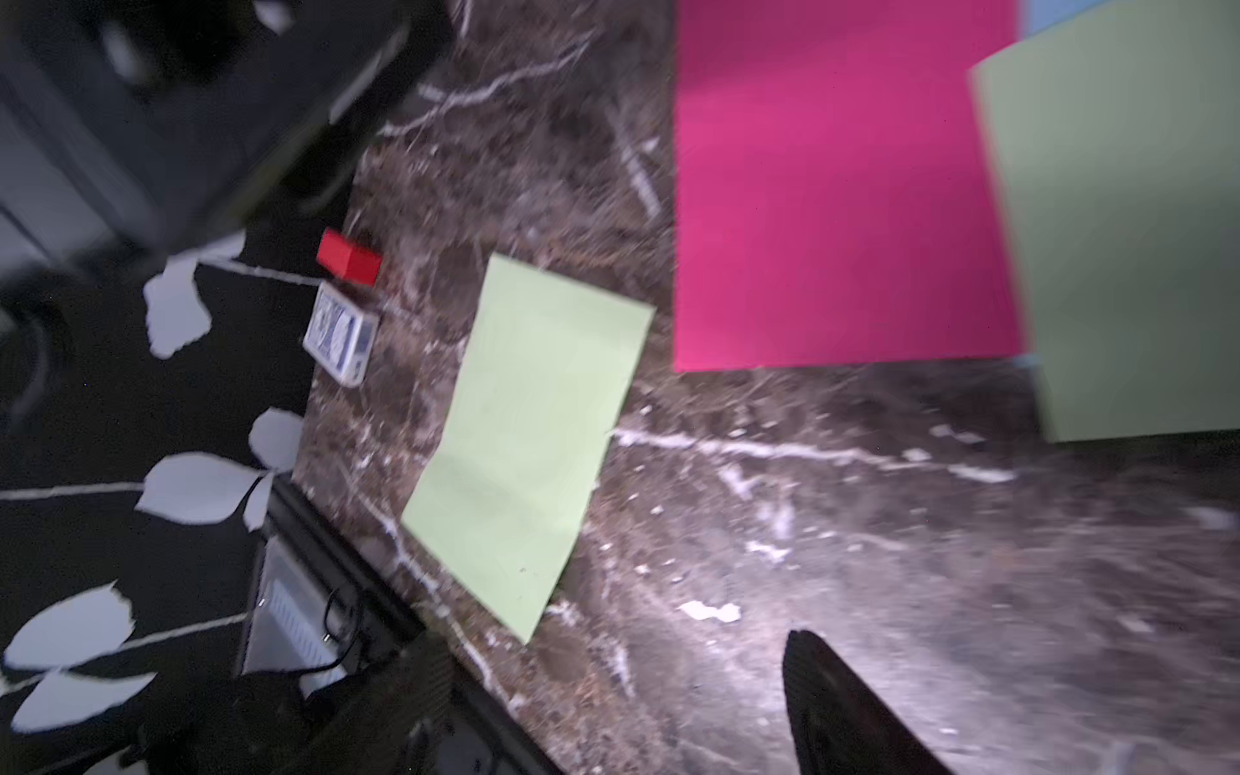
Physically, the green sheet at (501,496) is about two hundred twenty millimetres in length.
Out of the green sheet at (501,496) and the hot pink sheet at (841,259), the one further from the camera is the green sheet.
